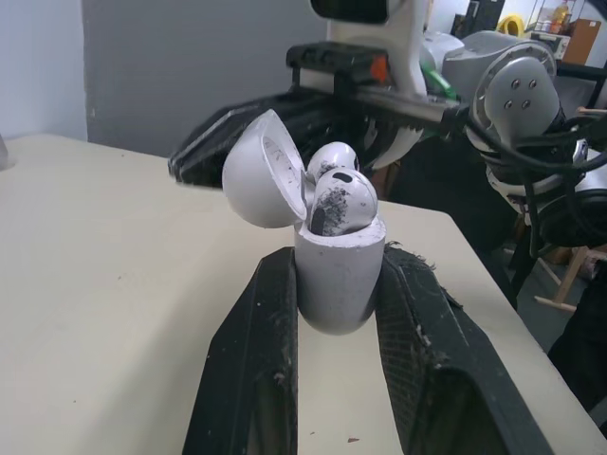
Which one is less deep in the scene, pixel [287, 178] or pixel [345, 439]? Tell me briefly.
Answer:
The nearer one is pixel [287, 178].
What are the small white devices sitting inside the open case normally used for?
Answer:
Listening to audio
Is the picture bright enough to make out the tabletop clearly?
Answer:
Yes, it's well lit
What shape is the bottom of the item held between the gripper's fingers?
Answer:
Rounded
